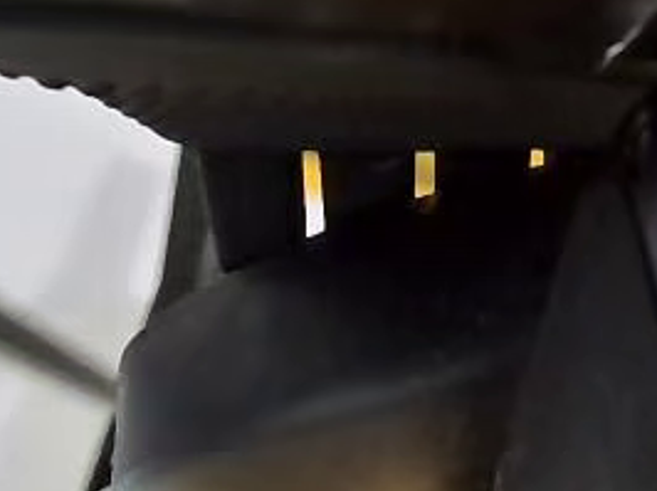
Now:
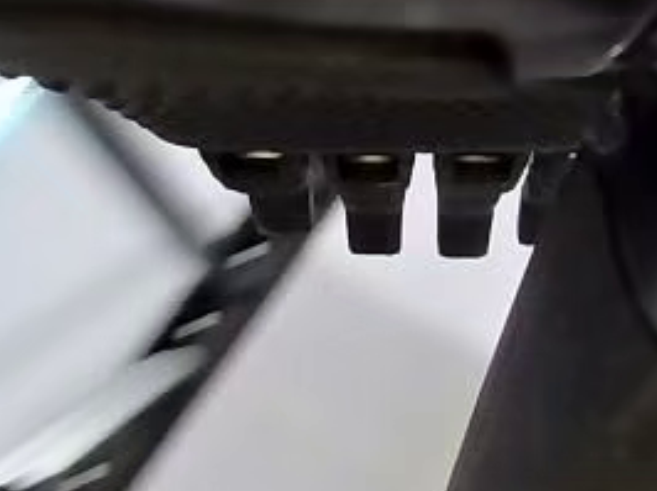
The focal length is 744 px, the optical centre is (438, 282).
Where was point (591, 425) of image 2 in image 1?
on the gripper
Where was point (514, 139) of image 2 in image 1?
on the gripper
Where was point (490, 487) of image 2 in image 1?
on the gripper
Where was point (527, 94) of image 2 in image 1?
on the gripper
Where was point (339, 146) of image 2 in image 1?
on the gripper
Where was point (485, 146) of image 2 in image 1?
on the gripper
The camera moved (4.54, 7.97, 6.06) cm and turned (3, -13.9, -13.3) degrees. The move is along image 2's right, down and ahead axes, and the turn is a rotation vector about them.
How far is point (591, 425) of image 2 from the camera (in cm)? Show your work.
Match in image 1: it moves with the camera, so can't triangulate
Depth ≈ 6.8 cm
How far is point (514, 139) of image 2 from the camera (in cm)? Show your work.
Match in image 1: it moves with the camera, so can't triangulate
Depth ≈ 7.1 cm
